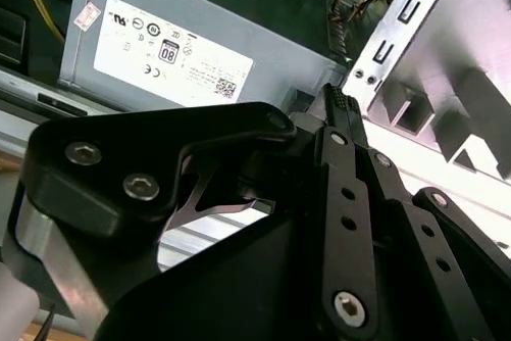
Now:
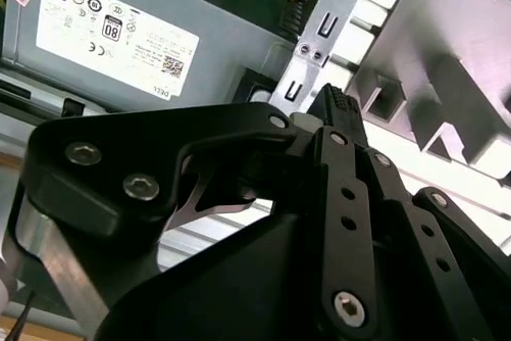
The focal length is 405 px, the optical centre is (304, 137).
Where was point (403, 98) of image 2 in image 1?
[431, 111]
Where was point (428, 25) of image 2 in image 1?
[456, 39]
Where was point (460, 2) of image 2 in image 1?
[488, 18]
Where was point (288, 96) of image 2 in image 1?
hidden
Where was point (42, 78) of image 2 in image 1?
[98, 98]
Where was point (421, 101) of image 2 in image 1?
[447, 113]
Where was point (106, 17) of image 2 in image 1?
[164, 41]
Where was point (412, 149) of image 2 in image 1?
[438, 160]
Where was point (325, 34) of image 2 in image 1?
[380, 60]
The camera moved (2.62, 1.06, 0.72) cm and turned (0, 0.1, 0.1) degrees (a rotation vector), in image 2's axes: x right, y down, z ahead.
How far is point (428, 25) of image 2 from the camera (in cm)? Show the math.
Same point in image 1: (456, 39)
Lens distortion: small
Without the rotation = (456, 39) rotated by (0, -0.1, -0.1) degrees = (455, 39)
Shift in x = 455 - 428 = 27 px
Pixels from centre = 455 - 304 = 151 px
Depth = (focal length * move right - pixels from centre * move ahead) / shift = (405 * 2.62 - 151 * 0.72) / 27 = (1061.1 - 108.72) / 27 = 952.38 / 27 = 35.3 cm
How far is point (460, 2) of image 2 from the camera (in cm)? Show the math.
Same point in image 1: (488, 18)
Lens distortion: small
Without the rotation = (488, 18) rotated by (0, -0.1, -0.1) degrees = (487, 18)
Shift in x = 487 - 460 = 27 px
Pixels from centre = 487 - 304 = 183 px
Depth = (focal length * move right - pixels from centre * move ahead) / shift = (405 * 2.62 - 183 * 0.72) / 27 = (1061.1 - 131.76) / 27 = 929.34 / 27 = 34.4 cm
